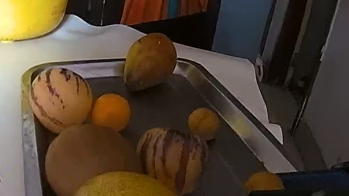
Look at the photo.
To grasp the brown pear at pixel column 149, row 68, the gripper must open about 0.061 m.
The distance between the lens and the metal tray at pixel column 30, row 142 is 0.263 m.
